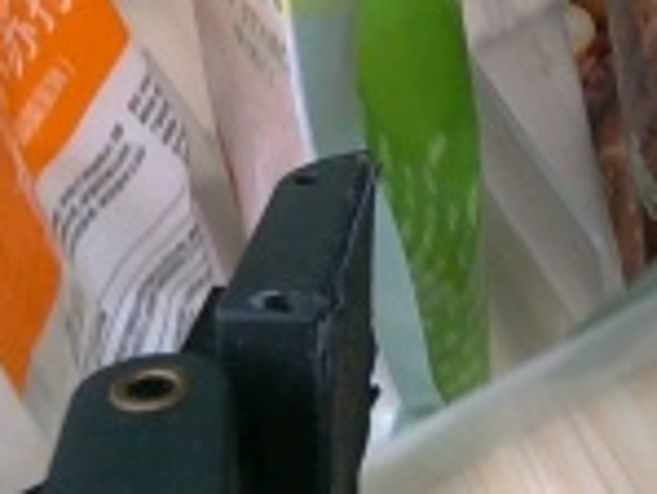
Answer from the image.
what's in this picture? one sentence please a black gripper part with a brass-ringed hole is in front of several colorful packages, including an orange and white one with printed text and a bright green one, with a pale wood-look surface at the lower right.
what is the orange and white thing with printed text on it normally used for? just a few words packaging a product
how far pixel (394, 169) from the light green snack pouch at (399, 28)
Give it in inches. 1.1 in.
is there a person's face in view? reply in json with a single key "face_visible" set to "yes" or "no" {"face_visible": "no"}
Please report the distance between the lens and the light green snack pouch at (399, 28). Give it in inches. 7.0 in.
